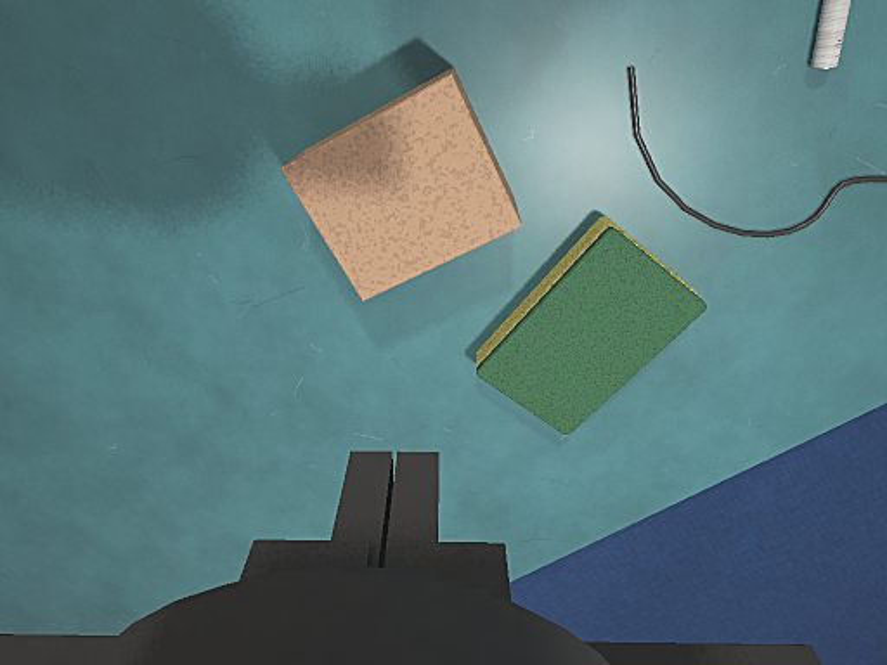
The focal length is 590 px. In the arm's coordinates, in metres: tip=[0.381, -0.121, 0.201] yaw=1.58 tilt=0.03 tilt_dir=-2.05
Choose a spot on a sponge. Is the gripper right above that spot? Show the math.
Sponge: pixel (588, 328)
Going straight down, the gripper lands at: (433, 238)
Error right in the picture: about 0.081 m
Error up in the picture: about -0.057 m
Picture right, in the arm's axes = (cos(yaw), sin(yaw)) = (cos(1.58), sin(1.58)) = (-0.009, 1.000)
Picture up, in the arm's axes = (-sin(yaw), cos(yaw)) = (-1.000, -0.009)
Move = error right * picture right + error up * picture up = 0.081 * (-0.009, 1.000) + (-0.057) * (-1.000, -0.009) = (0.056, 0.082) m
Target = tip + move = (0.381, -0.121) + (0.056, 0.082) = (0.437, -0.039) m
Distance to move = sqrt(0.056^2 + 0.082^2) = 0.099 m
Lined up (within 0.02 m)? 0.099 >= 0.02, so no
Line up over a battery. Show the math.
Battery: pixel (830, 33)
Going straight down, the gripper lands at: (433, 238)
Error right in the picture: about 0.173 m
Error up in the picture: about 0.085 m
Picture right, in the arm's axes = (cos(yaw), sin(yaw)) = (cos(1.58), sin(1.58)) = (-0.009, 1.000)
Picture up, in the arm's axes = (-sin(yaw), cos(yaw)) = (-1.000, -0.009)
Move = error right * picture right + error up * picture up = 0.173 * (-0.009, 1.000) + 0.085 * (-1.000, -0.009) = (-0.087, 0.172) m
Target = tip + move = (0.381, -0.121) + (-0.087, 0.172) = (0.294, 0.051) m
Distance to move = sqrt((-0.087)^2 + 0.172^2) = 0.193 m
Lined up before moving (within 0.02 m)? 0.193 >= 0.02, so no
